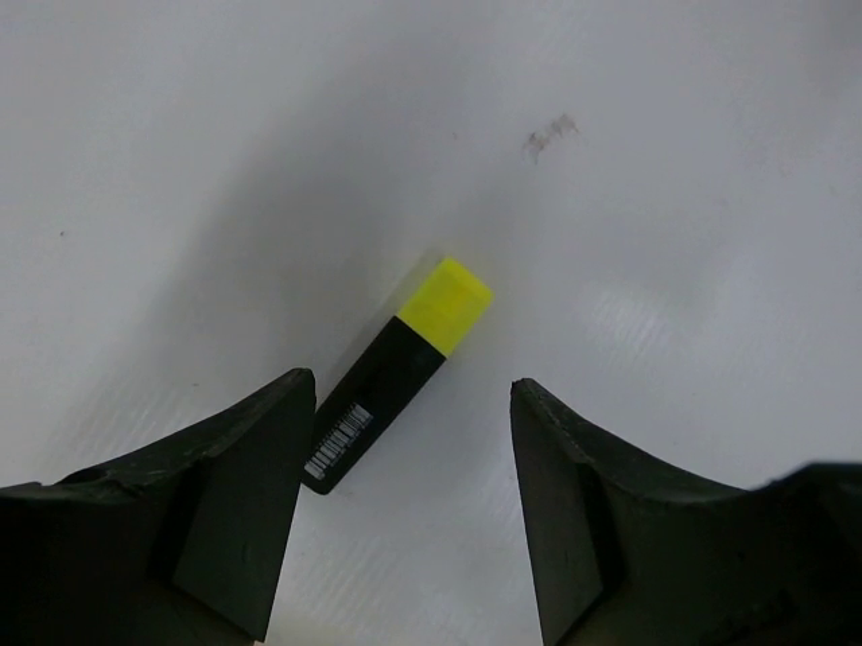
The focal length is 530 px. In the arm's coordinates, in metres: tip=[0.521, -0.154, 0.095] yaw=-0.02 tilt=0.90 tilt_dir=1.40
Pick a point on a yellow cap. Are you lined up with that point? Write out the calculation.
Yellow cap: pixel (450, 302)
Spot straight below the gripper: (390, 370)
Error right in the picture: about 0.024 m
Error up in the picture: about 0.027 m
Picture right, in the arm's axes = (cos(yaw), sin(yaw)) = (cos(-0.02), sin(-0.02)) = (1.000, -0.020)
Picture up, in the arm's axes = (-sin(yaw), cos(yaw)) = (0.020, 1.000)
Move = error right * picture right + error up * picture up = 0.024 * (1.000, -0.020) + 0.027 * (0.020, 1.000) = (0.025, 0.027) m
Target = tip + move = (0.521, -0.154) + (0.025, 0.027) = (0.546, -0.127) m
Distance to move = sqrt(0.025^2 + 0.027^2) = 0.037 m
Lined up (within 0.02 m)? 0.037 >= 0.02, so no
